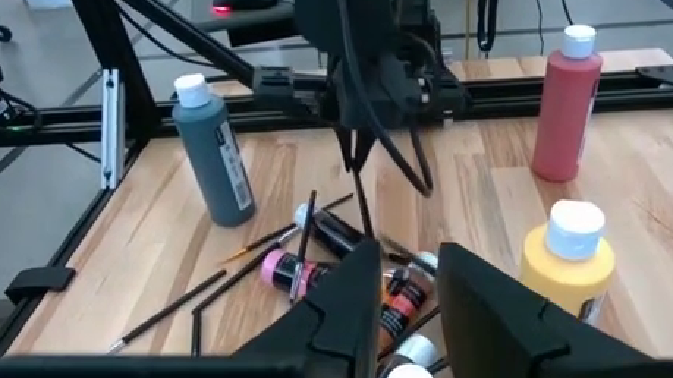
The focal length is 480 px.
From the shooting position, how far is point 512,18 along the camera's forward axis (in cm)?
305.8

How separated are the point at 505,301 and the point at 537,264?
20.7cm

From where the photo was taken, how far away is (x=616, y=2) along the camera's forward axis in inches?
120.39

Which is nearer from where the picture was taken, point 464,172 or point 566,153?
point 566,153

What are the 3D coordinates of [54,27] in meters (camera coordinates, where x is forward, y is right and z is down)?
(3.648, -2.106, -1.218)

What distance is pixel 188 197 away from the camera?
0.572m

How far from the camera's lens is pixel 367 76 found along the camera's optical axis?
0.325m

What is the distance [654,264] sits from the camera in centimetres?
40.9

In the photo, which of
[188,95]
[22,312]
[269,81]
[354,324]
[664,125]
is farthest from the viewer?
[664,125]

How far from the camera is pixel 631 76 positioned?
2.052 ft

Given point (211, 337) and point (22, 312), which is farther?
point (22, 312)

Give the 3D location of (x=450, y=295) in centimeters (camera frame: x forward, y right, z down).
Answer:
(9.2, 2.2, 2.1)

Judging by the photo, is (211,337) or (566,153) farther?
(566,153)

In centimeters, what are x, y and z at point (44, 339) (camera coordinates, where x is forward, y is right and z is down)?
(43.7, -25.7, 13.3)

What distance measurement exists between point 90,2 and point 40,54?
10.684 ft

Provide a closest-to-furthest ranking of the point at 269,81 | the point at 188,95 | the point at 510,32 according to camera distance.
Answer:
the point at 269,81
the point at 188,95
the point at 510,32

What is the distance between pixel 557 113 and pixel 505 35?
2686 millimetres

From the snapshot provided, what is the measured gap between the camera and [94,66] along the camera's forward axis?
9.850ft

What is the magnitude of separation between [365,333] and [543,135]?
48.0 cm

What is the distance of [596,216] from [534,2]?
3510mm

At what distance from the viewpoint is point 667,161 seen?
0.512 meters

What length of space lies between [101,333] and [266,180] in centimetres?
23.3

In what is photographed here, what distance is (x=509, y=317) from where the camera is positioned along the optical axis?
0.226ft
